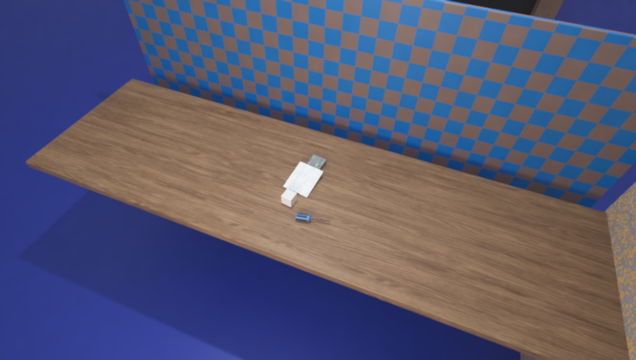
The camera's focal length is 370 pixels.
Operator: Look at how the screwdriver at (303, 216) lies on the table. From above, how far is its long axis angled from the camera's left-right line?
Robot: 9°
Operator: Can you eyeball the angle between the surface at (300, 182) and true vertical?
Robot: 81°
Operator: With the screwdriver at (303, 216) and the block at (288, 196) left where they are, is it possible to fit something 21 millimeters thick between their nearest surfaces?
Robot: yes
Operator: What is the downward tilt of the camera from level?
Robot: 49°
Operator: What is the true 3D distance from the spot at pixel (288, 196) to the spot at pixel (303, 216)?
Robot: 84 millimeters
